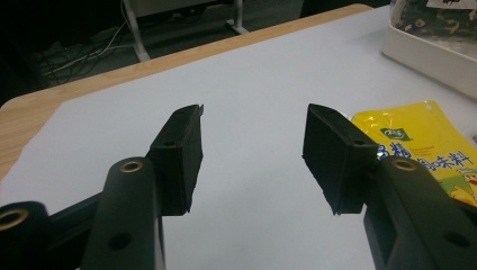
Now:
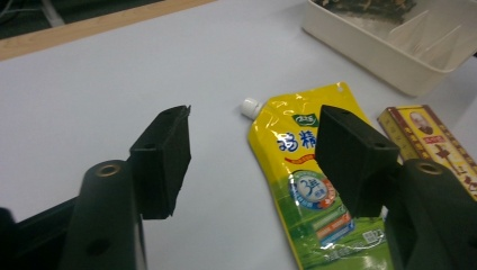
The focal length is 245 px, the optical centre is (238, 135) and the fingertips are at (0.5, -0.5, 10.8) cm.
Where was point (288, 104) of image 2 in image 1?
[375, 118]
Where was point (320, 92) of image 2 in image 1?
[406, 110]
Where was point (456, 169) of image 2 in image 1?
out of view
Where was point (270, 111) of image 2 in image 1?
[359, 124]
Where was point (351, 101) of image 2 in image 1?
[442, 119]
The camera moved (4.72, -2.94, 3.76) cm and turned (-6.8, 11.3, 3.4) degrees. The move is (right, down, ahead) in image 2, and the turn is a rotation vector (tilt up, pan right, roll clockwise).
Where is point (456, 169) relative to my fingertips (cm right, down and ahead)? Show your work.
Match in image 1: out of view, so can't triangulate
Depth by eye ≈ 24.4 cm
Right of the camera ≈ 21.9 cm
Down from the camera ≈ 3.4 cm
From the fingertips = (right, down, depth) − fingertips = (21.9, 3.4, 24.4) − (0.5, -0.5, 10.8) = (21.4, 3.9, 13.6) cm
Is that point where the fingertips would close? no
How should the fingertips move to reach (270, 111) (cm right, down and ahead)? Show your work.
Match in image 1: (359, 124)
Lens distortion: small
Without the rotation = (359, 124) rotated by (6.8, -11.3, -3.4) degrees = (303, 91)
Disparity in x = 303 − 270 = 33 px
Pixels from centre = 303 − 238 = 65 px
Depth = (focal length × move right − pixels from centre × move ahead) / disparity = (245 × 4.72 − 65 × 3.76) / 33 = (1156.4 − 244.4) / 33 = 912 / 33 = 27.6 cm
Right of the camera = (x − centre x) × depth / focal length = (270 − 238) × 27.6 / 245 = 3.6 cm
Down from the camera = (y − centre y) × depth / focal length = (111 − 135) × 27.6 / 245 = -2.7 cm
From the fingertips = (right, down, depth) − fingertips = (3.6, -2.7, 27.6) − (0.5, -0.5, 10.8) = (3.1, -2.2, 16.8) cm
Is that point where the fingertips would close? no
